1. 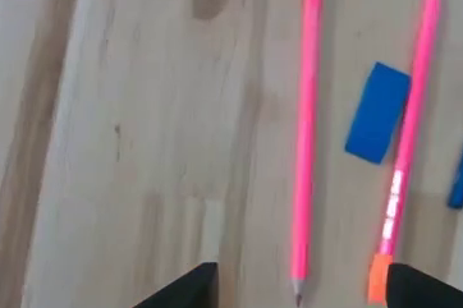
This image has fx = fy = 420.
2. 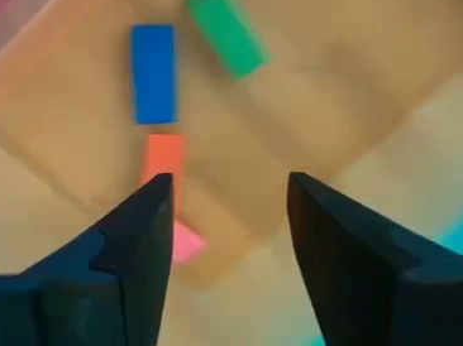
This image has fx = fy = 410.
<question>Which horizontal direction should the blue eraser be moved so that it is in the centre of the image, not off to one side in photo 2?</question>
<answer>right</answer>
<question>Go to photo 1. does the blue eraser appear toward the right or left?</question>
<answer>right</answer>
